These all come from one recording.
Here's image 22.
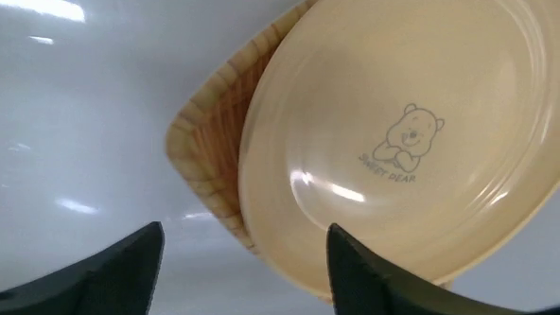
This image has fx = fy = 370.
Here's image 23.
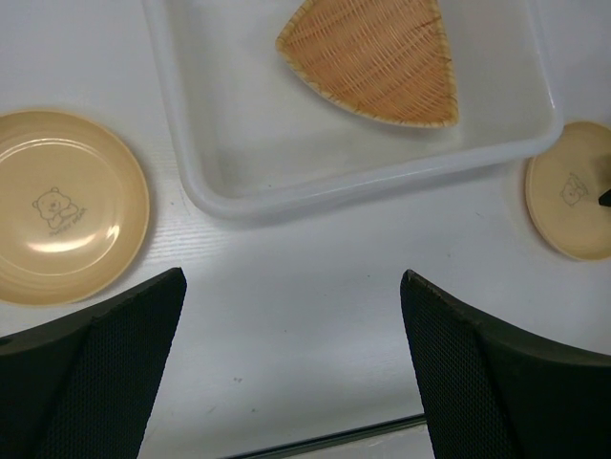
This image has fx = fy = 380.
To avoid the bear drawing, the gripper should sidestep right.
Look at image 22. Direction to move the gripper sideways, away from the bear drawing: left.
